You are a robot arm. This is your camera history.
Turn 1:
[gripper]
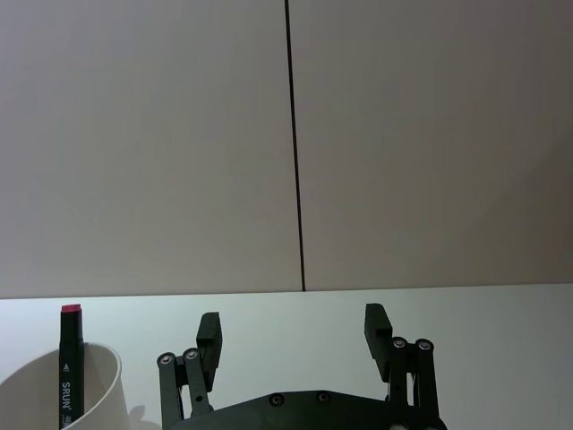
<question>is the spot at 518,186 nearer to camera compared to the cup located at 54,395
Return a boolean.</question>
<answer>False</answer>
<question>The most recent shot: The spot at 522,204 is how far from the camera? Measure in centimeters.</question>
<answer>Around 46.4 cm</answer>
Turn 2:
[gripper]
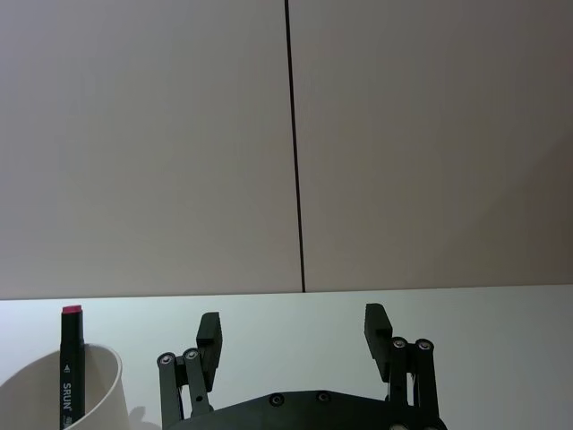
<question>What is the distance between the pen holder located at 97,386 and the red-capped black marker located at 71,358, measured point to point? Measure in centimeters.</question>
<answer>Around 4.8 cm</answer>
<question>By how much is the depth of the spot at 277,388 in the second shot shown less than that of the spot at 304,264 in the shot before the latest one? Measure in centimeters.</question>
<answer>13.4 cm</answer>
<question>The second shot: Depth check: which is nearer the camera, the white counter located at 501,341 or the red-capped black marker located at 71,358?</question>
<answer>The red-capped black marker</answer>
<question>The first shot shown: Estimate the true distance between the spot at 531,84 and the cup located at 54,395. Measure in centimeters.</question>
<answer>Around 56.9 cm</answer>
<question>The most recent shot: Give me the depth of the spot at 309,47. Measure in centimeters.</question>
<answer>Around 40.3 cm</answer>
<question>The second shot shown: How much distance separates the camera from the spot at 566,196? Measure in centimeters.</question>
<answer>Around 45.4 cm</answer>
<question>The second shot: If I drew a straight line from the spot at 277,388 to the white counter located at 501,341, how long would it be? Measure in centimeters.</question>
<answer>Around 28.1 cm</answer>
